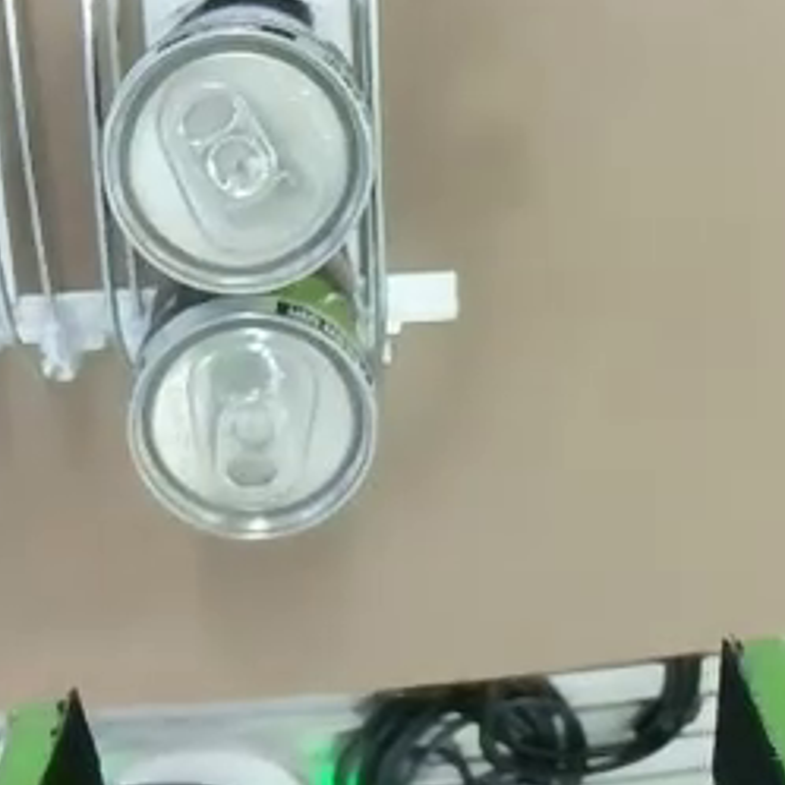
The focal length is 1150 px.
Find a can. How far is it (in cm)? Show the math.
Pixel: (238, 143)
Edge pixels: (142, 252), (338, 56)
Size in the image = sqrt((338 - 142)^2 + (252 - 56)^2) = 277 px
Actual size ≈ 5.6 cm
Depth = focal length * actual size / size in the image = 1150 * 5.6 / 277 = 23.2 cm
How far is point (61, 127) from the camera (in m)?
0.359
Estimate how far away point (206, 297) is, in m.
0.261
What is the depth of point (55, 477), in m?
0.409
